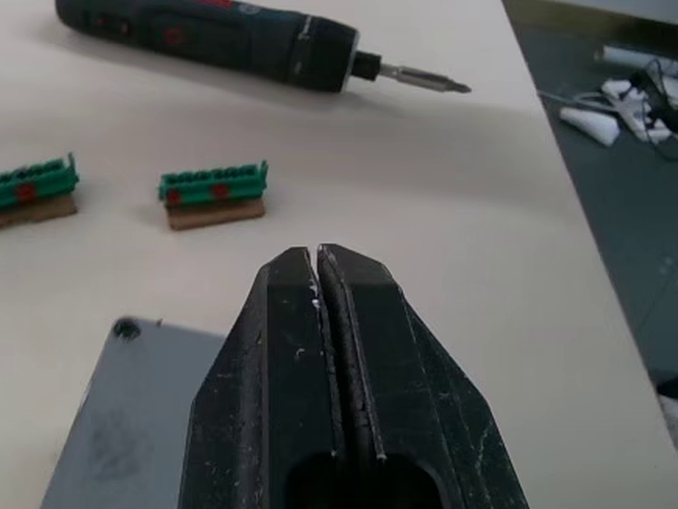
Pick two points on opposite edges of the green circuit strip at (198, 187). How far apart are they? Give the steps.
Physical size ≈ 4.5 cm
Endpoints: (159, 193), (266, 179)
Apparent size = √((266 − 159)² + (193 − 179)²) = 108 px
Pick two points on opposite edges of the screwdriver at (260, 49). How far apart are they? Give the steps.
Physical size ≈ 3.3 cm
Endpoints: (254, 74), (270, 10)
Apparent size = √((270 − 254)² + (74 − 10)²) = 66 px
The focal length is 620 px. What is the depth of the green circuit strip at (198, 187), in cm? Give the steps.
Distance = focal length × physical size / apparent size = 620 × 4.5 / 108 = 25.8 cm
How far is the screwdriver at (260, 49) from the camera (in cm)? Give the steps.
Distance = focal length × physical size / apparent size = 620 × 3.3 / 66 = 31.0 cm
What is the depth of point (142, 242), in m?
0.249
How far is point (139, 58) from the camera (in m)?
0.331
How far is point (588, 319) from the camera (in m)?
0.246
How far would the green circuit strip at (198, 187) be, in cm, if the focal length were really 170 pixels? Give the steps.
Distance = focal length × physical size / apparent size = 170 × 4.5 / 108 = 7.1 cm
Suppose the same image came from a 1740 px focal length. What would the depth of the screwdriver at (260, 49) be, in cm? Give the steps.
Distance = focal length × physical size / apparent size = 1740 × 3.3 / 66 = 87.0 cm
